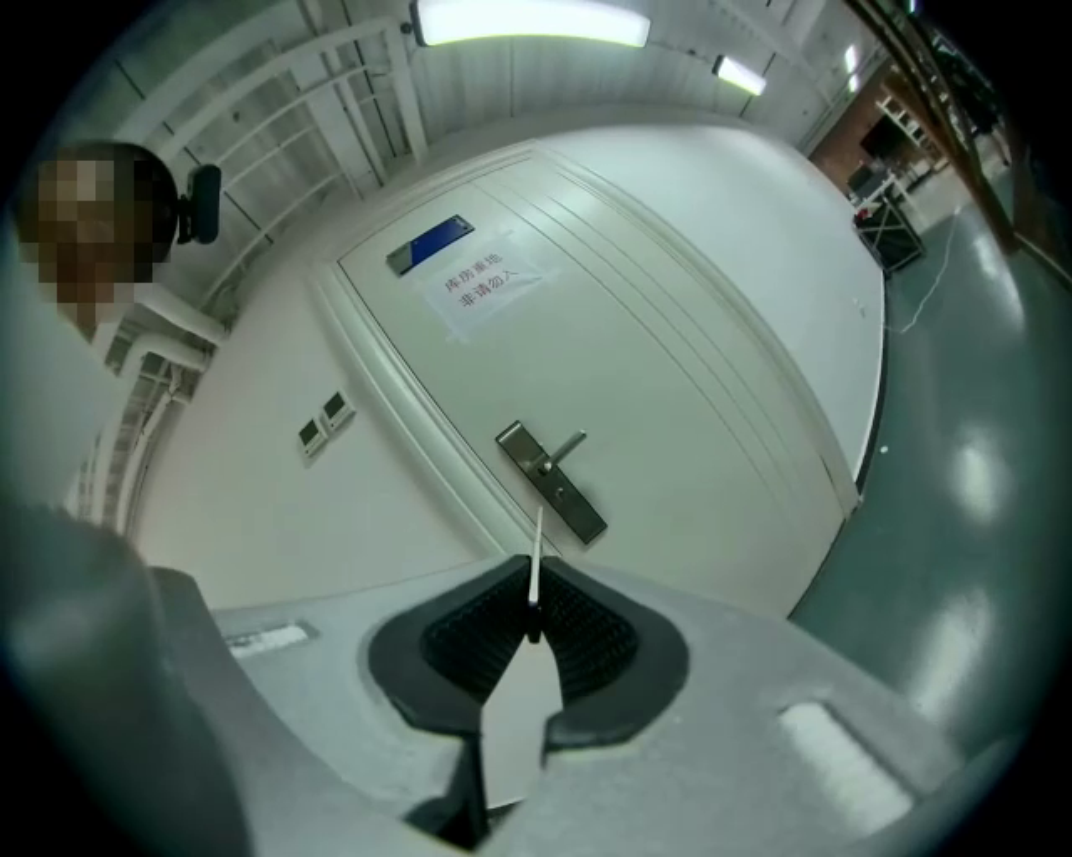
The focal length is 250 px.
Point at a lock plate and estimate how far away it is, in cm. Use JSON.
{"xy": [520, 444], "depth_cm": 57.7}
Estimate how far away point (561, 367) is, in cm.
61.5
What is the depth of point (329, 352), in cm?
58.5
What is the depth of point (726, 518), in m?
0.578
